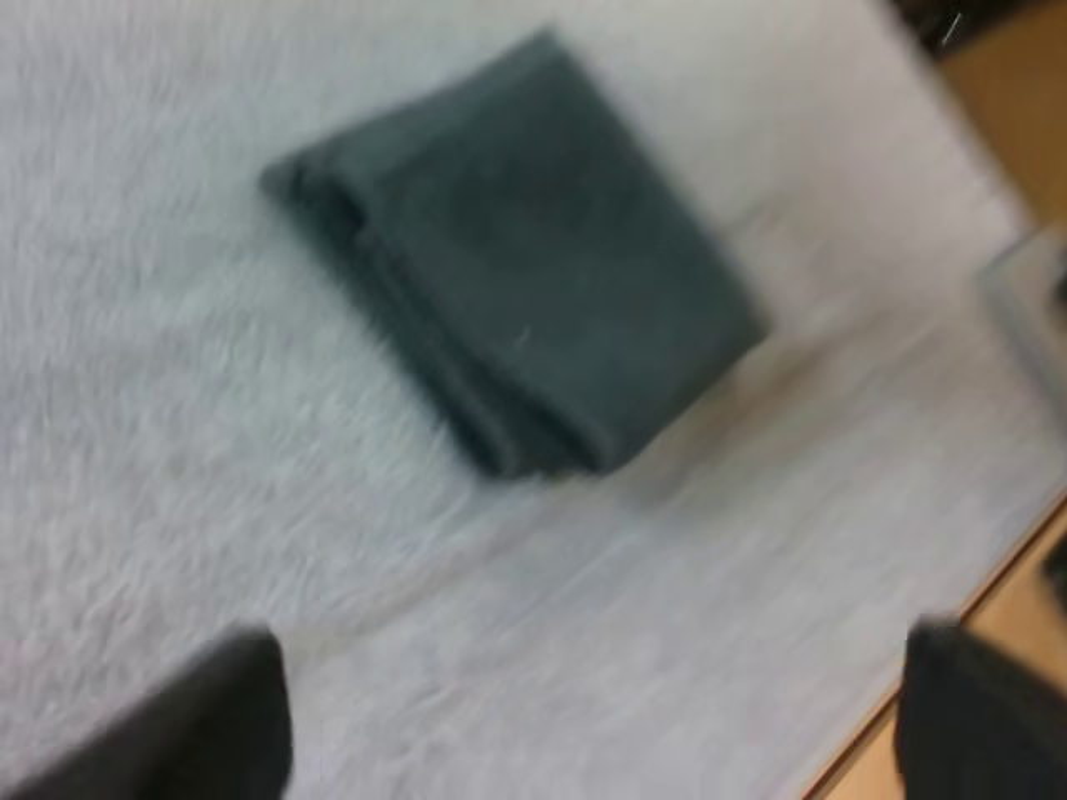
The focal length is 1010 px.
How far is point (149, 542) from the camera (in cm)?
27.0
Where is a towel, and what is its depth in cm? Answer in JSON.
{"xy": [564, 309], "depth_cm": 34.3}
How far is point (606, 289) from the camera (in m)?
0.356
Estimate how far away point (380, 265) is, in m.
0.324
